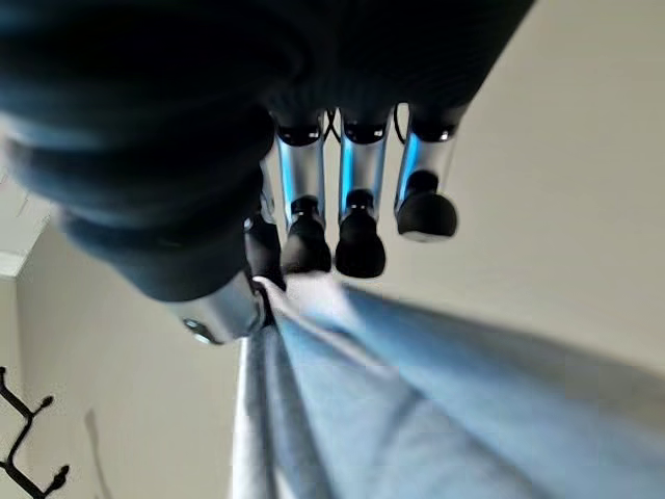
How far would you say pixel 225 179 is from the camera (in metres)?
0.063

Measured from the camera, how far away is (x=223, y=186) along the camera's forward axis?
6.5cm

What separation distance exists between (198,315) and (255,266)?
0.054 meters

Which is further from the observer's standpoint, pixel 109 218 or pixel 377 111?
pixel 377 111

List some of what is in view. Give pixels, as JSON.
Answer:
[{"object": "black clothes rack hook", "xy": [19, 445]}, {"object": "garment", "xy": [416, 417]}]

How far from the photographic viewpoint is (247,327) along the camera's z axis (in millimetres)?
111

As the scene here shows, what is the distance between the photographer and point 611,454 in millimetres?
173

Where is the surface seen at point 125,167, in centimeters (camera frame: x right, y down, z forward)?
(-3.1, -1.6, 5.3)

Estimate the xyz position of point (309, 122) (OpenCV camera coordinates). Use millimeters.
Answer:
(-3, -53, 121)

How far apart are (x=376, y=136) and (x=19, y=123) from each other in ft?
0.353

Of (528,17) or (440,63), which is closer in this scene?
(440,63)

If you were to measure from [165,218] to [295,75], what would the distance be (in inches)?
1.44

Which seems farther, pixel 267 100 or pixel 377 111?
pixel 377 111

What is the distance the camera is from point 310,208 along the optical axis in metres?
0.152

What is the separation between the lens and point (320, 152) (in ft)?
0.450

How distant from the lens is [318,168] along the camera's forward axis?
0.143m

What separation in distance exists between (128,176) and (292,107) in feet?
0.159

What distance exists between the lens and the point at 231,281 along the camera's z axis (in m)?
0.091
